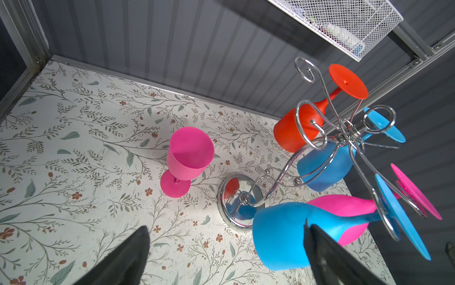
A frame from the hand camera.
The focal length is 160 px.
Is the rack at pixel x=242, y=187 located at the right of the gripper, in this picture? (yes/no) yes
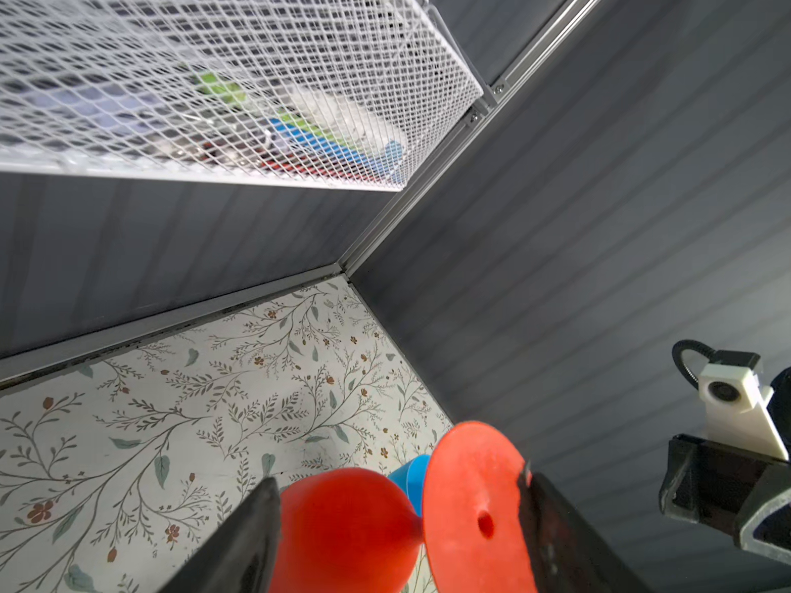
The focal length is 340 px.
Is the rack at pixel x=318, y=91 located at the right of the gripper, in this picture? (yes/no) no
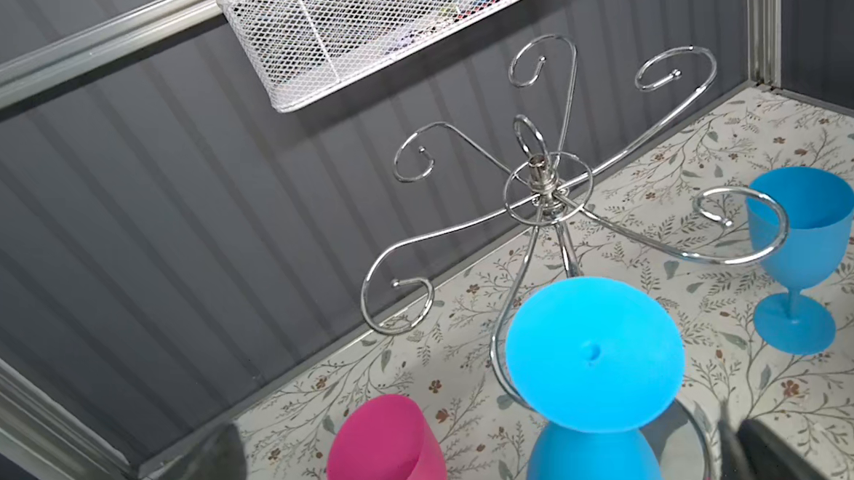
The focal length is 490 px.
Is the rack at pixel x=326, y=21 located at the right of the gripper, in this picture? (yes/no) no
